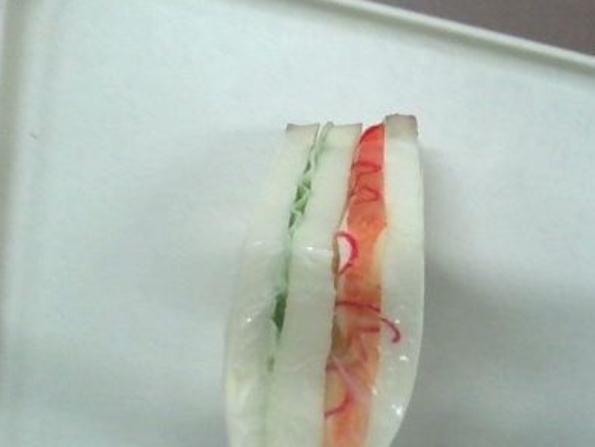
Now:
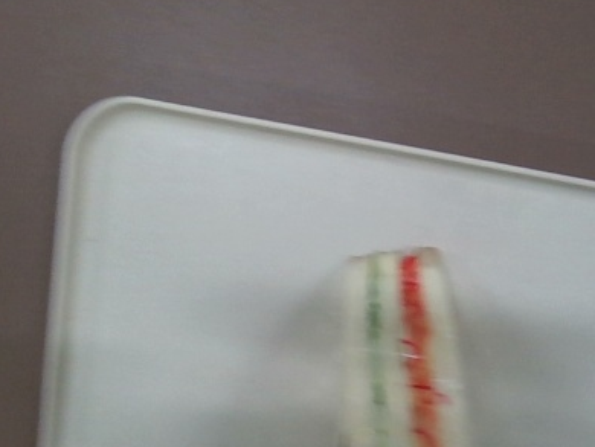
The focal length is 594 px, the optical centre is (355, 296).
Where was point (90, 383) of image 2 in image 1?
[30, 317]
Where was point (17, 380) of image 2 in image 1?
out of view
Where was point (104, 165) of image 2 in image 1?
[48, 31]
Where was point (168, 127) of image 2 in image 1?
out of view
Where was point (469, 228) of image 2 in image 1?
[521, 139]
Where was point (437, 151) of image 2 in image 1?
[486, 32]
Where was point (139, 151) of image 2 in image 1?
[94, 15]
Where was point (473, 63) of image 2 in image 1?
out of view
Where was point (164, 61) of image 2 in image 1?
out of view
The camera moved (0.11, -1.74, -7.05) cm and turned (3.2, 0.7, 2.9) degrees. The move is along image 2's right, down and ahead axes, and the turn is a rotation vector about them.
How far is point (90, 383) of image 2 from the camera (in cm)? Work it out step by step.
Same point in image 1: (30, 317)
Lens distortion: small
With the camera's turn undone = (30, 317) rotated by (-3.2, -0.7, -2.9) degrees = (21, 367)
Shift in x = 21 - 90 = -69 px
Pixels from centre = 21 - 355 = -334 px
Depth = (focal length * move right - pixels from centre * move ahead) / shift = (594 * 0.11 - (-334) * (-7.05)) / (-69) = (65.34 - 2354.7) / (-69) = -2289.36 / (-69) = 33.2 cm
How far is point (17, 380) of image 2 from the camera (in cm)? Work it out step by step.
Same point in image 1: out of view, so can't triangulate
Depth by eye ≈ 33.3 cm
